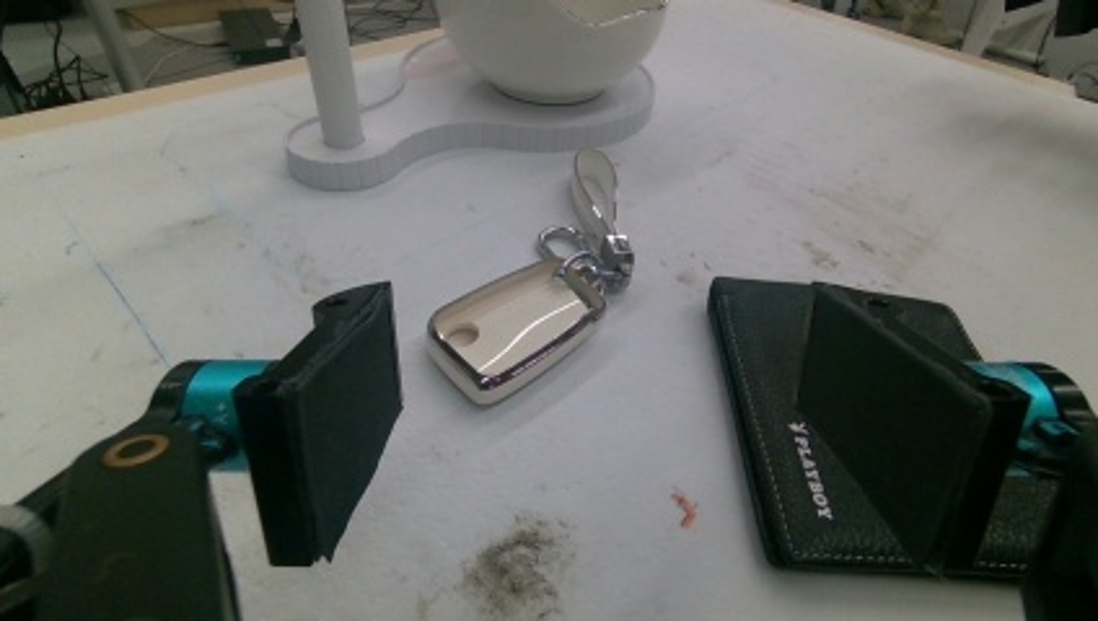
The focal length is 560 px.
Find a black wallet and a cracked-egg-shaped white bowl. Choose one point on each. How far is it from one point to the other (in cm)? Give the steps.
Black wallet: at (775, 415), depth ≈ 19.0 cm
Cracked-egg-shaped white bowl: at (558, 45), depth ≈ 29.6 cm
Offset across the image ≈ 19.0 cm
Depth offset = 29.6 - 19.0 = 10.6 cm
Straight-line distance = √(offset across the image² + depth offset²) = √(19.0² + 10.6²) = 21.8 cm
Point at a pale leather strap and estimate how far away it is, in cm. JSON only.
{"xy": [596, 192], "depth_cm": 28.4}
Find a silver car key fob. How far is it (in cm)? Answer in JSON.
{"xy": [516, 332], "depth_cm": 20.8}
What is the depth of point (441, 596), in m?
0.152
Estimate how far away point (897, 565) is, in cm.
15.9
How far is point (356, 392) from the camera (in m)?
0.084
